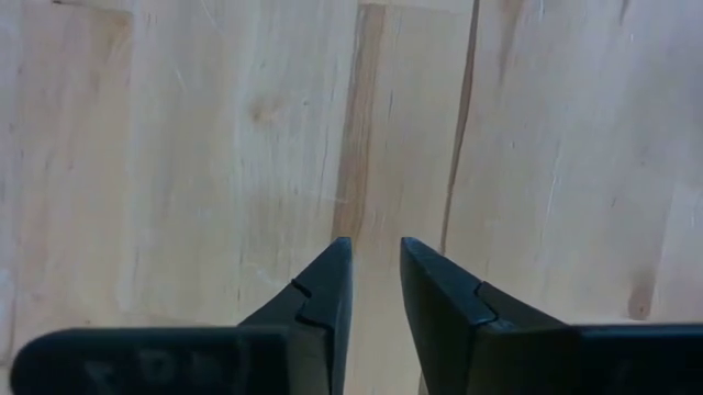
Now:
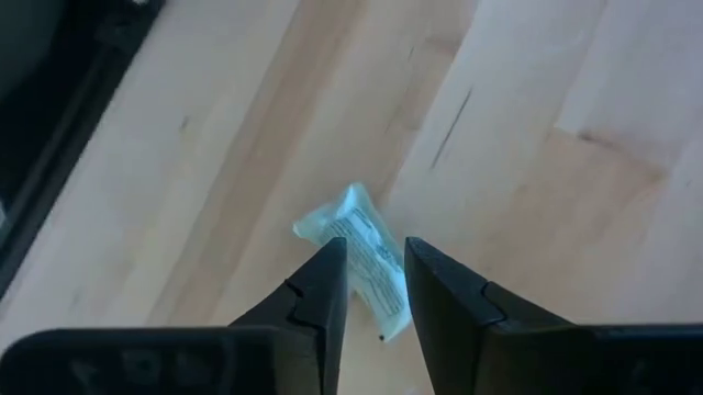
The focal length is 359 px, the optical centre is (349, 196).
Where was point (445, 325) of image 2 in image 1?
on the gripper
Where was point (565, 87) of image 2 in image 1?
out of view
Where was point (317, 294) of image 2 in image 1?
on the gripper
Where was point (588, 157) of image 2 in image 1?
[64, 20]
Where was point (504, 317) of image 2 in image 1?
on the gripper
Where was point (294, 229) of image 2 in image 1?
out of view
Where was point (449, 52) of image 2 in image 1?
out of view
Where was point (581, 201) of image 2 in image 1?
[72, 63]
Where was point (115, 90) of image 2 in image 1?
out of view
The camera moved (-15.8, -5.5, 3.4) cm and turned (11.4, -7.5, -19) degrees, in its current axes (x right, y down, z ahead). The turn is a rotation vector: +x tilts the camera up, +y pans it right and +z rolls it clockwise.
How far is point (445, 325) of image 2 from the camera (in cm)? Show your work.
In image 1: it moves with the camera, so can't triangulate
Estimated depth ≈ 7.3 cm
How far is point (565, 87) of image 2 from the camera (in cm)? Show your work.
In image 1: out of view, so can't triangulate
Estimated depth ≈ 13.7 cm
